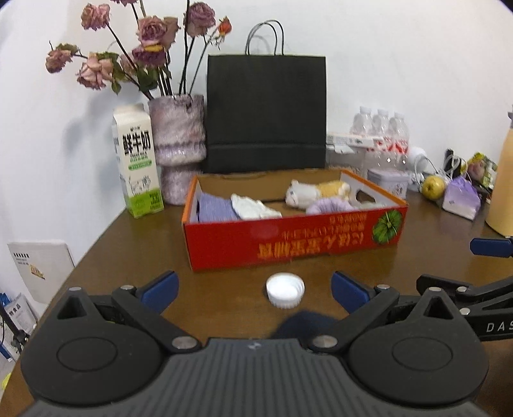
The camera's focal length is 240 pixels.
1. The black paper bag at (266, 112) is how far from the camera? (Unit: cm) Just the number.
46.2
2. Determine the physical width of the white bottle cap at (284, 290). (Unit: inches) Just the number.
1.6
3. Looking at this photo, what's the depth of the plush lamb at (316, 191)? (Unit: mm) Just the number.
440
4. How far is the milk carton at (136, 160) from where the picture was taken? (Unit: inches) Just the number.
16.8
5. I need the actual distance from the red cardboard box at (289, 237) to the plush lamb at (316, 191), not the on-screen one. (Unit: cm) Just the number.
17.8
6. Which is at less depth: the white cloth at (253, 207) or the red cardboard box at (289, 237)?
red cardboard box
